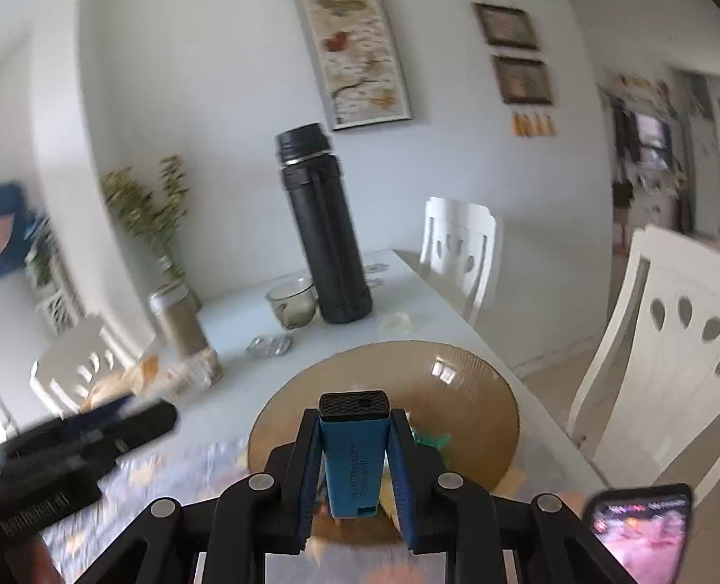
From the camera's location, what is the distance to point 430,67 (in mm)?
903

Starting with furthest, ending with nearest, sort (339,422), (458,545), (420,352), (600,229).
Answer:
1. (600,229)
2. (420,352)
3. (339,422)
4. (458,545)

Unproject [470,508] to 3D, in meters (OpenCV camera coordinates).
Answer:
(0.029, 0.054, 0.067)

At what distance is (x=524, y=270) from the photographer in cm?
122.0

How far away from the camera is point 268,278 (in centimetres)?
107.1

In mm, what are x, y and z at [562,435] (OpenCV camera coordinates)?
(232, 152, 291)

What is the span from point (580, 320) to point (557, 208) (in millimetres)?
608

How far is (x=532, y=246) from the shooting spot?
1188mm

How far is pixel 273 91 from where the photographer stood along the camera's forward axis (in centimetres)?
85.8

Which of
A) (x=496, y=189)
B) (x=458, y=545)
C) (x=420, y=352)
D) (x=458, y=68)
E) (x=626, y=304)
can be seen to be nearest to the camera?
(x=458, y=545)

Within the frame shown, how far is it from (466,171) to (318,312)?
0.737 meters

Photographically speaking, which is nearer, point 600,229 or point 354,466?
point 354,466

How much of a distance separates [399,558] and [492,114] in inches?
49.29

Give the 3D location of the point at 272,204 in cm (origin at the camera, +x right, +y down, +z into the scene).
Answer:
(-27.3, -28.2, 99.0)

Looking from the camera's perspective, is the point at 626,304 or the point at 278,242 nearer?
the point at 626,304

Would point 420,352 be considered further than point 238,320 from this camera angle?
No

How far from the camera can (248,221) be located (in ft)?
3.254

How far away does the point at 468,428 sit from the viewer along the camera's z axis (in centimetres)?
30.9

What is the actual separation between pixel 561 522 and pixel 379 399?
82mm

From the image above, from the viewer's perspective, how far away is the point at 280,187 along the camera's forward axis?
97.6 centimetres

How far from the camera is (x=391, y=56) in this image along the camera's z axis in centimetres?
85.3

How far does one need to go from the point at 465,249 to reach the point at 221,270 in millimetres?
760

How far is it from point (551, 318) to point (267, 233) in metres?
1.259
